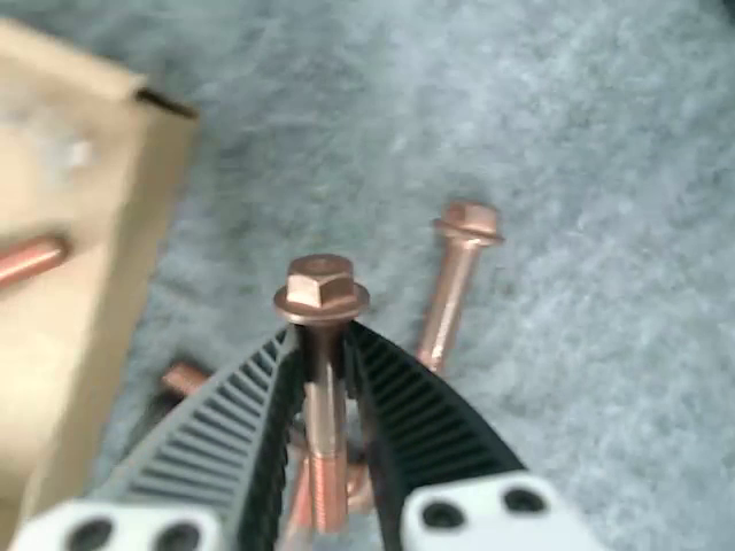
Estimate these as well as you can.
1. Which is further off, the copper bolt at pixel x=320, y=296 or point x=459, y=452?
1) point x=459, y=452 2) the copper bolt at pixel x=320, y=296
2) the copper bolt at pixel x=320, y=296
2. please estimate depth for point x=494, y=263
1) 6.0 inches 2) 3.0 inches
1) 6.0 inches
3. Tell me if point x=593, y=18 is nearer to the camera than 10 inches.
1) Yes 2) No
1) Yes
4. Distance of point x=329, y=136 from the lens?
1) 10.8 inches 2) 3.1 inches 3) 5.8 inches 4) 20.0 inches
3) 5.8 inches
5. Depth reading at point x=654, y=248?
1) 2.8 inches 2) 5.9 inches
2) 5.9 inches
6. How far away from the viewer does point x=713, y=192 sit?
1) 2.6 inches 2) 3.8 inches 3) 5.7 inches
3) 5.7 inches
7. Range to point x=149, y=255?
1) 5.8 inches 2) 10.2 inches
1) 5.8 inches
